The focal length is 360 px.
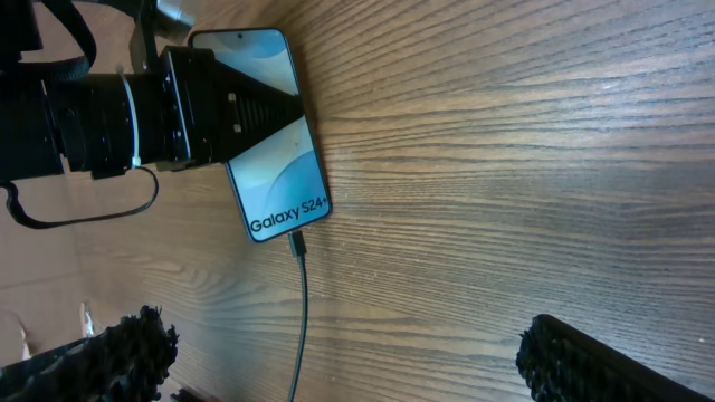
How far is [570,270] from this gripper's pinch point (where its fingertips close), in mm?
171

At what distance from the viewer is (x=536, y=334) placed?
9.2 cm

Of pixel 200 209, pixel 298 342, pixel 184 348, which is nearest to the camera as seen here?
pixel 298 342

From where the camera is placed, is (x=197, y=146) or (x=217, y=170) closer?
(x=197, y=146)

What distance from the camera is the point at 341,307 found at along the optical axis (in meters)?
0.325

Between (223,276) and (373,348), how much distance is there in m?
0.221

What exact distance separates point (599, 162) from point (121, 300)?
0.772m

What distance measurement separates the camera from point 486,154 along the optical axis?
0.230m

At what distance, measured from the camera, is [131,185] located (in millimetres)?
571

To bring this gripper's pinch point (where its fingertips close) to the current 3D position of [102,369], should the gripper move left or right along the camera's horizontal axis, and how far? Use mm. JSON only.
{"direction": "left", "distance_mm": 48}

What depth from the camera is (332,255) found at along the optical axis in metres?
0.323

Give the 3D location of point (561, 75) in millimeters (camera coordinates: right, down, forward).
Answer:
(115, -69, 199)

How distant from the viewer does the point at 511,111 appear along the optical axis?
21.7cm

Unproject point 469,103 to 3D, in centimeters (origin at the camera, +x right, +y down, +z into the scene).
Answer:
(7.4, -6.2, 23.2)

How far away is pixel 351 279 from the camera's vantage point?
31.4 centimetres

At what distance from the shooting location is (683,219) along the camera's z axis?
0.176m

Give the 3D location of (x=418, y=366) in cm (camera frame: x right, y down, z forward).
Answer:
(5.0, 13.1, 28.3)

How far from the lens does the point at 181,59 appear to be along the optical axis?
0.207m

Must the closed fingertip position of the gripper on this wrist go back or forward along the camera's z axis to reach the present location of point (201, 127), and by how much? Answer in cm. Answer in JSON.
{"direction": "forward", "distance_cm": 11.9}

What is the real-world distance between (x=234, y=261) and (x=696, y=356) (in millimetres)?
393

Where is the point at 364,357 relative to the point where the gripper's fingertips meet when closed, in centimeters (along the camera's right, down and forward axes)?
(0.9, 10.4, 22.1)

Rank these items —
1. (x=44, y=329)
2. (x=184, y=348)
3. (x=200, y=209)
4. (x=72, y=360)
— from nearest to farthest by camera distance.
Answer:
(x=72, y=360) < (x=200, y=209) < (x=184, y=348) < (x=44, y=329)

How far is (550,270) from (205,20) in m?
0.405

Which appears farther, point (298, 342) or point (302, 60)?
point (298, 342)

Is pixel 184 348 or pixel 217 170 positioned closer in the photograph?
pixel 217 170

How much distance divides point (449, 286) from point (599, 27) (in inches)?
6.99

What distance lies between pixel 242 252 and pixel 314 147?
0.174m
